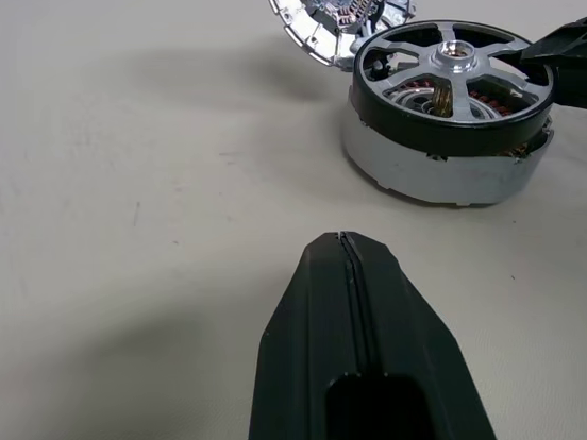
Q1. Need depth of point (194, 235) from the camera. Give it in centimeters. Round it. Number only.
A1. 16

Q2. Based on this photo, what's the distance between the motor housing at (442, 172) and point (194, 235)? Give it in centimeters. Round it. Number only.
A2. 10

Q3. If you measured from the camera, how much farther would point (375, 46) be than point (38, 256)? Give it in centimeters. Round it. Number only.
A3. 4

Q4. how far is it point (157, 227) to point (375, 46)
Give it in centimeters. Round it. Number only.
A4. 13

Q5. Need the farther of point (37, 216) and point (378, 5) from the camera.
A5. point (378, 5)

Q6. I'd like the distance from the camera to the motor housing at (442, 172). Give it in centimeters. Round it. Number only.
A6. 17

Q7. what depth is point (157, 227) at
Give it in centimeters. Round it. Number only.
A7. 16

